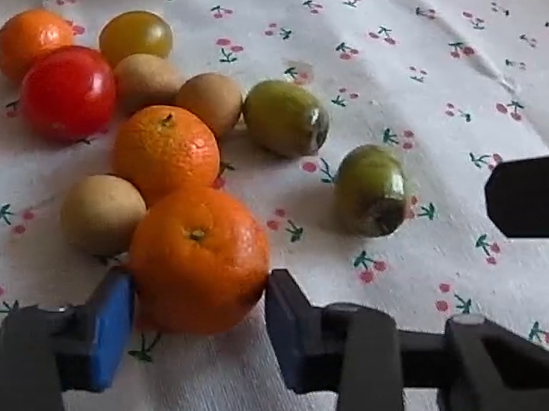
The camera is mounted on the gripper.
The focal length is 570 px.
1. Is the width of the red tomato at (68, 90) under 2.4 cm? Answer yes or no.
No.
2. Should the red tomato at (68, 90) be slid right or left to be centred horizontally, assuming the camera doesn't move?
right
